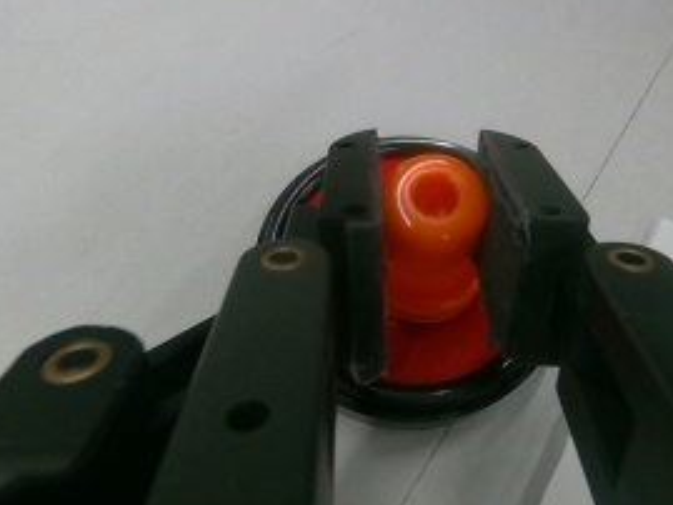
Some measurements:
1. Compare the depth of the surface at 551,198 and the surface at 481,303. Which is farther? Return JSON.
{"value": "surface at 481,303"}
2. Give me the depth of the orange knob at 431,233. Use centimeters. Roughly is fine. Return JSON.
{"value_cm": 10}
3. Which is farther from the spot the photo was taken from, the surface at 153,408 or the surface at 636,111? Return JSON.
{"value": "surface at 636,111"}
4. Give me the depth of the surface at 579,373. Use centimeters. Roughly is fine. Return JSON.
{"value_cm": 7}
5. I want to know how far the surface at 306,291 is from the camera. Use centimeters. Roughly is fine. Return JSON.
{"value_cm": 7}
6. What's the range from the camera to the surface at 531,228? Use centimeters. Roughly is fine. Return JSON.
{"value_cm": 8}
